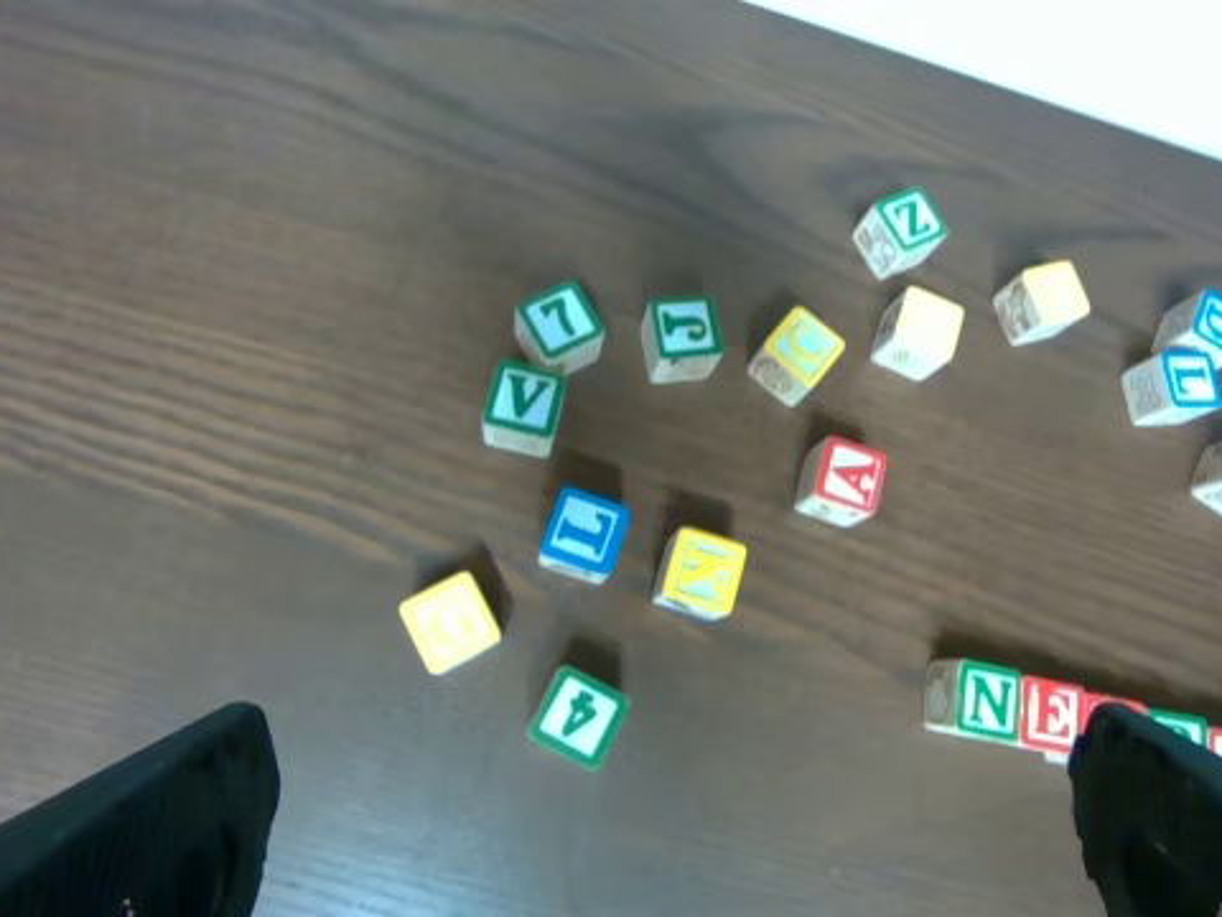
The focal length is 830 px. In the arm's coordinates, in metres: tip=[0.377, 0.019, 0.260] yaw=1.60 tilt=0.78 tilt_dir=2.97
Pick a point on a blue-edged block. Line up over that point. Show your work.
Blue-edged block: pixel (586, 533)
Where the gripper would land: (543, 725)
Error right in the image ≈ 0.013 m
Error up in the image ≈ 0.076 m
Image right, in the arm's axes = (cos(yaw), sin(yaw)) = (cos(1.60), sin(1.60)) = (-0.029, 1.000)
Image up, in the arm's axes = (-sin(yaw), cos(yaw)) = (-1.000, -0.029)
Move = error right * image right + error up * image up = 0.013 * (-0.029, 1.000) + 0.076 * (-1.000, -0.029) = (-0.076, 0.011) m
Goal = tip + move = (0.377, 0.019) + (-0.076, 0.011) = (0.301, 0.030) m
Length of the move = sqrt((-0.076)^2 + 0.011^2) = 0.077 m
Lined up already (within 0.02 m)? 0.077 >= 0.02, so no
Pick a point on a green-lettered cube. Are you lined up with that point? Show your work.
Green-lettered cube: pixel (579, 714)
Where the gripper would land: (543, 725)
Error right in the image ≈ 0.013 m
Error up in the image ≈ 0.005 m
Image right, in the arm's axes = (cos(yaw), sin(yaw)) = (cos(1.60), sin(1.60)) = (-0.029, 1.000)
Image up, in the arm's axes = (-sin(yaw), cos(yaw)) = (-1.000, -0.029)
Move = error right * image right + error up * image up = 0.013 * (-0.029, 1.000) + 0.005 * (-1.000, -0.029) = (-0.005, 0.013) m
Goal = tip + move = (0.377, 0.019) + (-0.005, 0.013) = (0.372, 0.032) m
Length of the move = sqrt((-0.005)^2 + 0.013^2) = 0.014 m
Lined up (within 0.02 m)? 0.014 < 0.02, so yes
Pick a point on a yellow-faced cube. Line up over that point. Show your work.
Yellow-faced cube: pixel (449, 622)
Where the gripper would land: (543, 725)
Error right in the image ≈ -0.039 m
Error up in the image ≈ 0.038 m
Image right, in the arm's axes = (cos(yaw), sin(yaw)) = (cos(1.60), sin(1.60)) = (-0.029, 1.000)
Image up, in the arm's axes = (-sin(yaw), cos(yaw)) = (-1.000, -0.029)
Move = error right * image right + error up * image up = -0.039 * (-0.029, 1.000) + 0.038 * (-1.000, -0.029) = (-0.037, -0.040) m
Goal = tip + move = (0.377, 0.019) + (-0.037, -0.040) = (0.340, -0.021) m
Length of the move = sqrt((-0.037)^2 + (-0.040)^2) = 0.054 m
Lined up already (within 0.02 m)? 0.054 >= 0.02, so no
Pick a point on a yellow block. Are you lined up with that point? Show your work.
Yellow block: pixel (805, 345)
Where the gripper would land: (543, 725)
Error right in the image ≈ 0.110 m
Error up in the image ≈ 0.168 m
Image right, in the arm's axes = (cos(yaw), sin(yaw)) = (cos(1.60), sin(1.60)) = (-0.029, 1.000)
Image up, in the arm's axes = (-sin(yaw), cos(yaw)) = (-1.000, -0.029)
Move = error right * image right + error up * image up = 0.110 * (-0.029, 1.000) + 0.168 * (-1.000, -0.029) = (-0.171, 0.105) m
Goal = tip + move = (0.377, 0.019) + (-0.171, 0.105) = (0.206, 0.124) m
Length of the move = sqrt((-0.171)^2 + 0.105^2) = 0.201 m
Lined up (within 0.02 m)? 0.201 >= 0.02, so no
